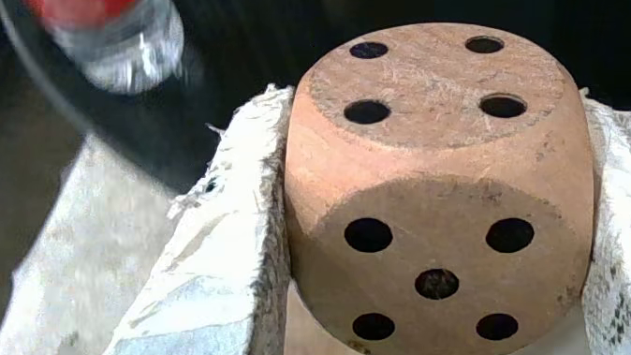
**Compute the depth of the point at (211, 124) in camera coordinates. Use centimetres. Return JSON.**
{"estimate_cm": 35.8}

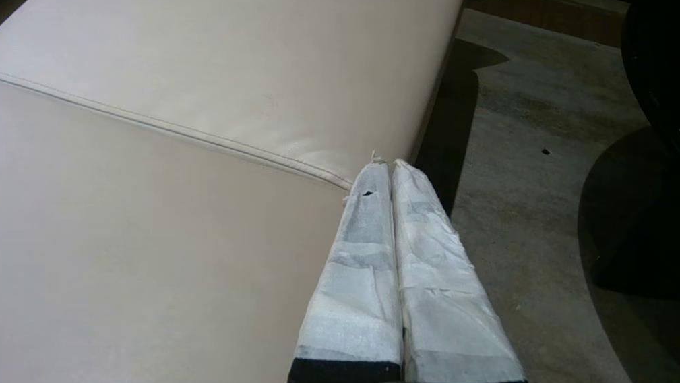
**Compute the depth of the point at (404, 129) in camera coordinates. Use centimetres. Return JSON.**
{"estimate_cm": 44.7}

